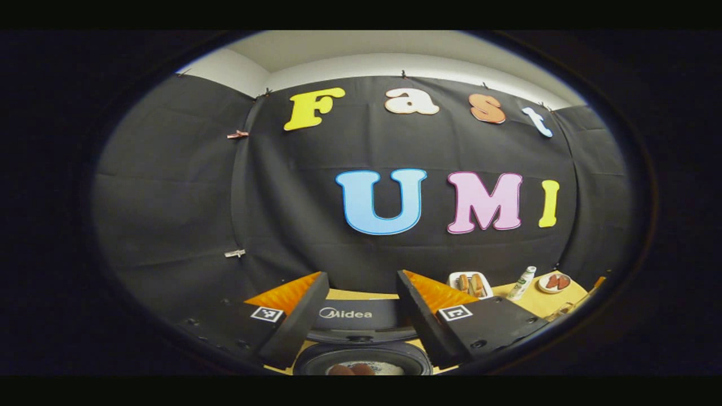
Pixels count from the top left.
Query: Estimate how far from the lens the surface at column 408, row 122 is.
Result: 0.640 m
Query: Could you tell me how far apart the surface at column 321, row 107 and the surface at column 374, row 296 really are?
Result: 0.978 m
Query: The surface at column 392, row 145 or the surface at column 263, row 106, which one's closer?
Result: the surface at column 392, row 145
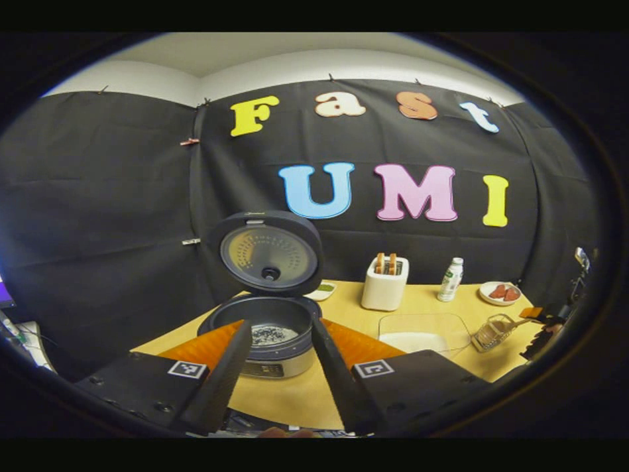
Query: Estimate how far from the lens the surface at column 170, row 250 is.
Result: 0.956 m
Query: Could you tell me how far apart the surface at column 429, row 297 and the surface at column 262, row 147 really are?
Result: 1.053 m
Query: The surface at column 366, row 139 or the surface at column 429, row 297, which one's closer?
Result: the surface at column 429, row 297
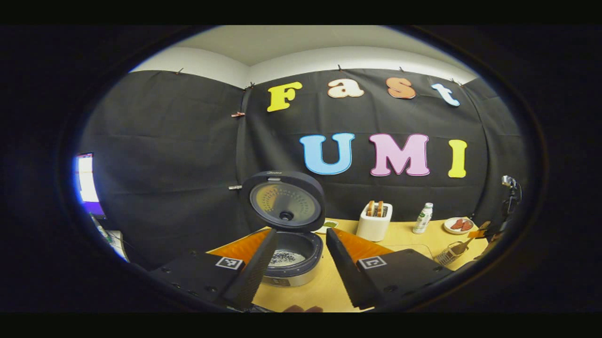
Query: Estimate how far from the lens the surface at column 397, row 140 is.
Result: 0.705 m
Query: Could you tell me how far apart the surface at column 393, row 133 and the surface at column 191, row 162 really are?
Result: 1.304 m
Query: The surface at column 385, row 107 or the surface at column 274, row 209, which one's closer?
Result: the surface at column 274, row 209
